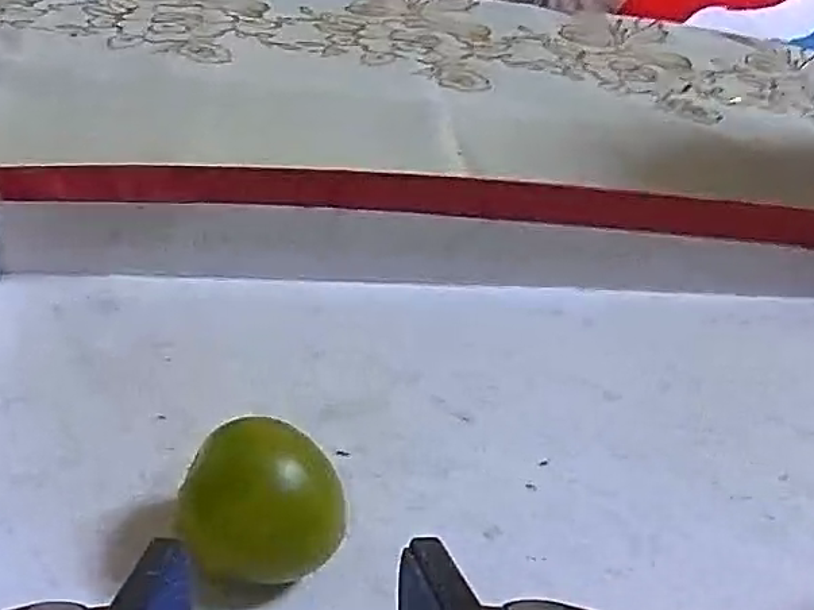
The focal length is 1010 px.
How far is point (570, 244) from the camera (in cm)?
30.9
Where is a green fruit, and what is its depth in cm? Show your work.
Position in the image: (262, 516)
Opposite edges: (261, 417), (261, 585)
Size in the image = 585 - 417 = 168 px
Real size ~ 3.4 cm
Depth = focal length * real size / size in the image = 1010 * 3.4 / 168 = 20.4 cm
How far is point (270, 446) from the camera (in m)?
0.203
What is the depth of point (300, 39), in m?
0.491
